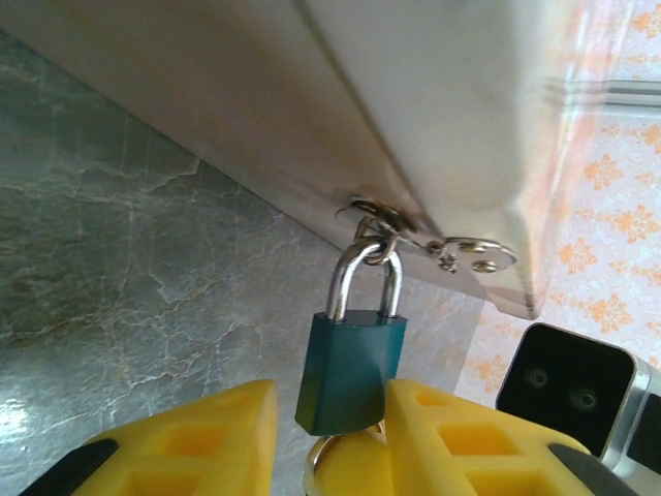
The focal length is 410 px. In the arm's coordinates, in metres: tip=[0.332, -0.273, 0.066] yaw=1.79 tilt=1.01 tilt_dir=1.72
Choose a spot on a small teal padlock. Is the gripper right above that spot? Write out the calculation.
Small teal padlock: at (351, 370)
Going straight down, the gripper lands at: (176, 320)
Offset right in the image ~ 0.000 m
Offset up in the image ~ 0.011 m (as if seen from straight overhead; perspective puts the point's pixel below the landing spot)
Image right, in the arm's axes = (cos(yaw), sin(yaw)) = (cos(1.79), sin(1.79)) = (-0.217, 0.976)
Image up, in the arm's axes = (-sin(yaw), cos(yaw)) = (-0.976, -0.217)
Move = offset right * image right + offset up * image up = 0.000 * (-0.217, 0.976) + 0.011 * (-0.976, -0.217) = (-0.011, -0.002) m
New position = tip + move = (0.332, -0.273) + (-0.011, -0.002) = (0.321, -0.275) m
Length of the move = sqrt((-0.011)**2 + (-0.002)**2) = 0.011 m
Lined up (within 0.02 m)? 0.011 < 0.02, so yes
